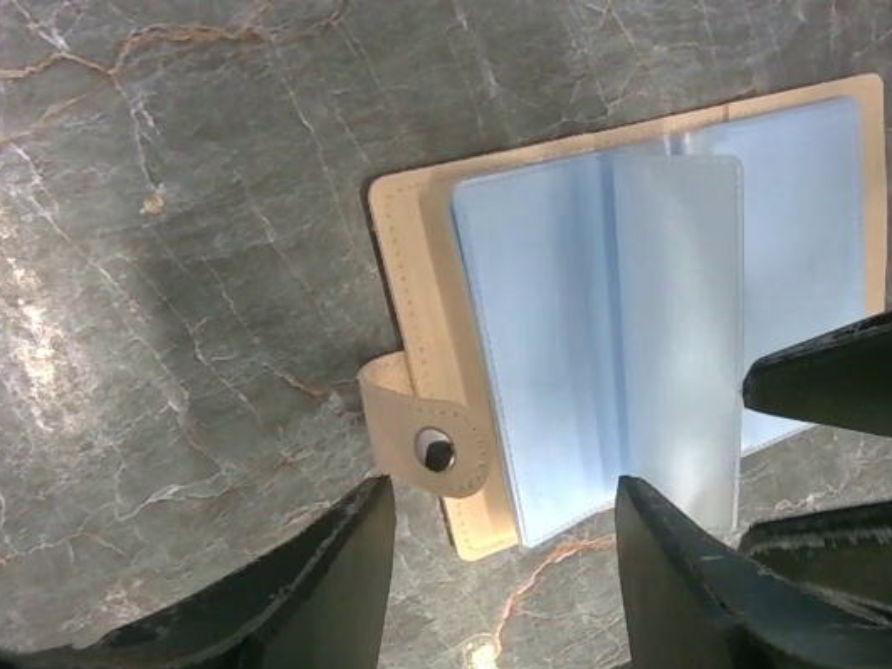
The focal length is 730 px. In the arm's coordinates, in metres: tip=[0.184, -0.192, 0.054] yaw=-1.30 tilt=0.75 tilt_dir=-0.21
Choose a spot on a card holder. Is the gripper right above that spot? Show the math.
Card holder: at (578, 251)
Spot straight below the gripper: (434, 438)
Offset right in the picture ≈ 0.037 m
Offset up in the picture ≈ 0.048 m
Picture right, in the arm's axes = (cos(yaw), sin(yaw)) = (cos(-1.30), sin(-1.30)) = (0.267, -0.964)
Picture up, in the arm's axes = (-sin(yaw), cos(yaw)) = (0.964, 0.267)
Move = offset right × picture right + offset up × picture up = 0.037 × (0.267, -0.964) + 0.048 × (0.964, 0.267) = (0.056, -0.023) m
Goal = tip + move = (0.184, -0.192) + (0.056, -0.023) = (0.240, -0.215) m
Distance to move = √(0.056² + (-0.023)²) = 0.061 m
Lined up (within 0.02 m)? 0.061 ≥ 0.02, so no
